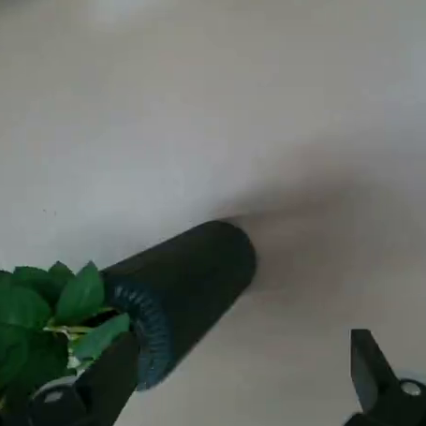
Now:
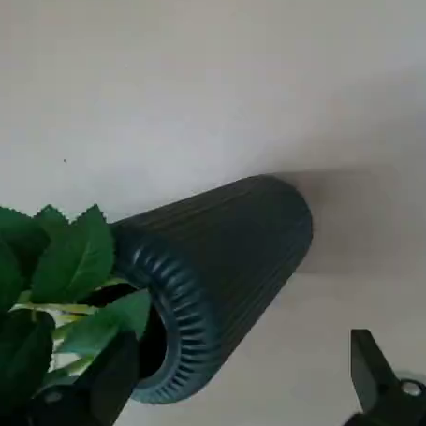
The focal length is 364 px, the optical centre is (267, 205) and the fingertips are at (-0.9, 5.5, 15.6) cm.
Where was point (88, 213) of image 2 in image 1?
[87, 267]
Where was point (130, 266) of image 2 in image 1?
[115, 299]
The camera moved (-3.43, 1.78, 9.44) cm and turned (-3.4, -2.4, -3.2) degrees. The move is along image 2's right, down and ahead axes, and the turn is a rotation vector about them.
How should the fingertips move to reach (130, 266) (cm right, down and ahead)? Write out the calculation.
Same point in image 1: (115, 299)
Lens distortion: small
With the camera's turn undone = (115, 299) rotated by (3.4, 2.4, 3.2) degrees = (130, 267)
Parallax in y = 267 - 266 = 1 px, too small to triangulate
Estimated depth: about 15.1 cm
Right of the camera = (x - centre x) * depth / focal length = (130 - 267) * 15.1 / 364 = -5.7 cm
Down from the camera = (y - centre y) * depth / focal length = (266 - 205) * 15.1 / 364 = 2.5 cm
From the fingertips = (right, down, depth) - fingertips = (-5.7, 2.5, 15.1) - (-0.9, 5.5, 15.6) = (-4.8, -3.0, -0.5) cm
Is that point where the fingertips would close? no
